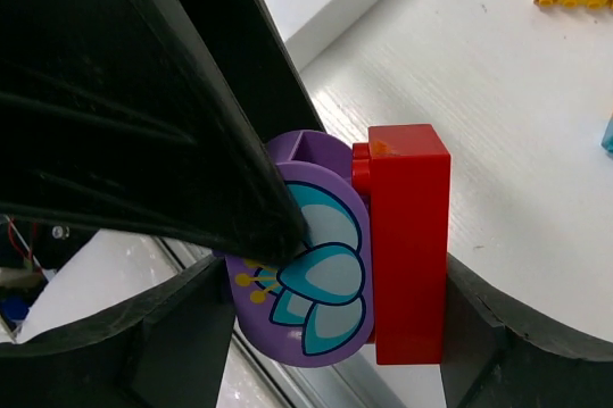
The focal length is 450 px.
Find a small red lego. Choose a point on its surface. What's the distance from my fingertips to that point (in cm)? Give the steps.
Where the fingertips would meet: at (333, 258), depth ≈ 14.9 cm
Small red lego: at (400, 171), depth ≈ 10.8 cm
Ahead = object depth - fingertip depth = 10.8 - 14.9 = -4.1 cm
Right of the fingertips ≈ 1.8 cm
Down from the fingertips ≈ -2.6 cm
Total distance = √(ahead² + right² + down²) = √((-4.1)² + 1.8² + (-2.6)²) = 5.2 cm
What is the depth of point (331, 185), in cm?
10.9
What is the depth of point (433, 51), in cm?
33.2
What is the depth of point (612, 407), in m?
0.050
